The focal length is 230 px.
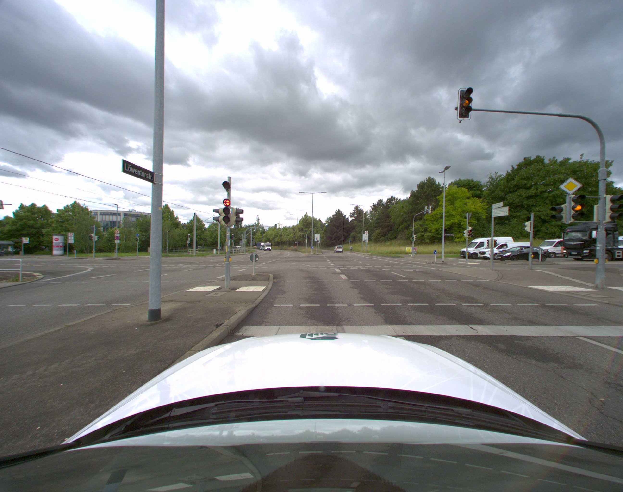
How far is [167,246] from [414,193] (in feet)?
187

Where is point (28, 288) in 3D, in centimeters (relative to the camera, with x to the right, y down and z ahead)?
(-1117, 168, 906)

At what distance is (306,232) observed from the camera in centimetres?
6174

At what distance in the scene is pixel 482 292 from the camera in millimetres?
7424

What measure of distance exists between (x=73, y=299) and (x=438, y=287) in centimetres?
1168

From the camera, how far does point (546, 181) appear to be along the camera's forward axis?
40.8 m

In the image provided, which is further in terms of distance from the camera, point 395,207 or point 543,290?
point 395,207

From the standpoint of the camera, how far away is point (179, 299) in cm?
651

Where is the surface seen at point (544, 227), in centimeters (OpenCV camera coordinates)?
(4019, -305, 4099)

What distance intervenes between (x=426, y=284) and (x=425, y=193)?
48560mm

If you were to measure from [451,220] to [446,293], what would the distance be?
43.8 metres

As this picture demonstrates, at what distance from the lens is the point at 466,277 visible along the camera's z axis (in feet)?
36.2

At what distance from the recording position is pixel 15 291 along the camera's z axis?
8242 millimetres

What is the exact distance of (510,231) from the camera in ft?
141

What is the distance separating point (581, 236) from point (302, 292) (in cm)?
2949

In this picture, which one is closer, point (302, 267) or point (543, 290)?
point (543, 290)

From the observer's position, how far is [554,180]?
1584 inches

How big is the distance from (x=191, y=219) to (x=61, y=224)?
26817mm

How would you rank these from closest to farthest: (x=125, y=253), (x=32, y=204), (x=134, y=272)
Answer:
(x=134, y=272) < (x=125, y=253) < (x=32, y=204)

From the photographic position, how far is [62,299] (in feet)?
22.5

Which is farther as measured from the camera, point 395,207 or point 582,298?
point 395,207

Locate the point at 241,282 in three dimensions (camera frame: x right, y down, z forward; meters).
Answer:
(-3.02, 1.52, 9.46)

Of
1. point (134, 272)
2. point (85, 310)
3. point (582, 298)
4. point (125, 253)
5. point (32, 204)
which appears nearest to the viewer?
point (85, 310)
